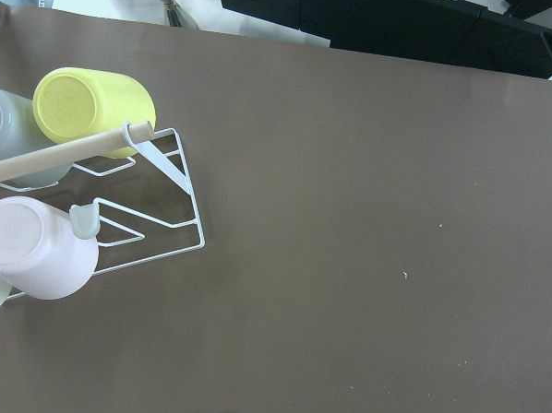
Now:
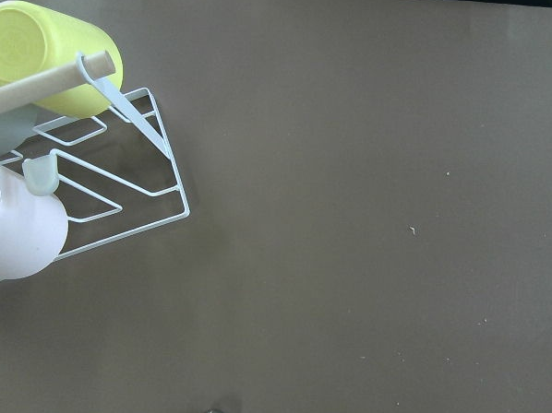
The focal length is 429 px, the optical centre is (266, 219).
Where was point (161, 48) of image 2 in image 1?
[188, 92]
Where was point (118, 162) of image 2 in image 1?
[143, 193]
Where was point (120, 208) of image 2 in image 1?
[142, 236]
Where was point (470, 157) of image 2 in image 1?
[462, 211]
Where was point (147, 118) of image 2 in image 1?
[171, 157]
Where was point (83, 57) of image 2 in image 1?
[129, 125]
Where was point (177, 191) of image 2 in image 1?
[195, 224]
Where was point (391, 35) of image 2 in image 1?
[398, 94]
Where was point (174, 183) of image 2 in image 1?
[193, 217]
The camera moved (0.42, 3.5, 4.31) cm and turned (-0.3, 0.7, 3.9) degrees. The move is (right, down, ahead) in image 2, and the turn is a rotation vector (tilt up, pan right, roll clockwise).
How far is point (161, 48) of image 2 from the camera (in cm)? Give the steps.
Match in image 1: (188, 92)
Lens distortion: small
Without the rotation = (188, 92) rotated by (0.3, -0.7, -3.9) degrees = (174, 95)
Parallax in y = 95 - 48 = 47 px
Pixels from centre = 95 - 219 = -124 px
Depth = (focal length * move down - pixels from centre * move ahead) / parallax = (429 * 3.5 - (-124) * 4.31) / 47 = (1501.5 - (-534.44)) / 47 = 2035.94 / 47 = 43.3 cm
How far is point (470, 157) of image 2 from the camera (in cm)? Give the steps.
Match in image 1: (462, 211)
Lens distortion: small
Without the rotation = (462, 211) rotated by (0.3, -0.7, -3.9) degrees = (455, 196)
Parallax in y = 196 - 157 = 39 px
Pixels from centre = 196 - 219 = -23 px
Depth = (focal length * move down - pixels from centre * move ahead) / parallax = (429 * 3.5 - (-23) * 4.31) / 39 = (1501.5 - (-99.13)) / 39 = 1600.63 / 39 = 41.0 cm
